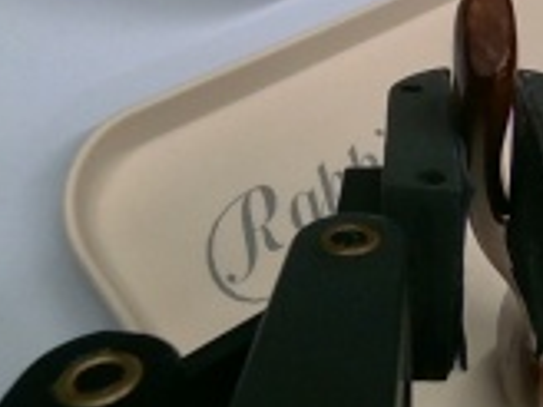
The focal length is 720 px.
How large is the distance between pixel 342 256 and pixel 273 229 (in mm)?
155

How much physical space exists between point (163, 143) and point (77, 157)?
2.8 centimetres

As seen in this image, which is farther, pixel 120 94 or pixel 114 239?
pixel 120 94

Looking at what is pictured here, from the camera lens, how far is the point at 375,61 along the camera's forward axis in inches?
10.36

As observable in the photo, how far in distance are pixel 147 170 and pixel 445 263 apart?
15.6 cm

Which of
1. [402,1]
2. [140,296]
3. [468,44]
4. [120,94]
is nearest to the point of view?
[468,44]

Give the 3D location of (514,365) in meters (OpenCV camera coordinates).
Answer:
(0.074, 0.050, 0.214)

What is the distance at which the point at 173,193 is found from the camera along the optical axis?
0.741ft

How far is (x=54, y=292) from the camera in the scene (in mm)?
211

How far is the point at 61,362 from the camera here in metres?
0.07

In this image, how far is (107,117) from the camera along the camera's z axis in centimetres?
23.5

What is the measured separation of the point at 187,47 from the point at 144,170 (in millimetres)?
50

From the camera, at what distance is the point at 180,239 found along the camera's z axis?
0.22 metres

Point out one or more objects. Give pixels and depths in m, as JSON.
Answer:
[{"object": "spoon", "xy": [485, 41], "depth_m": 0.089}]

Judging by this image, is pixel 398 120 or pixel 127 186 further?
pixel 127 186

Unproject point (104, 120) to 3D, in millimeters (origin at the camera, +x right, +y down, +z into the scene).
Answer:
(-46, -24, 219)

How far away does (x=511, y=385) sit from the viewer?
0.22 metres

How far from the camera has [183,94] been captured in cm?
22.8
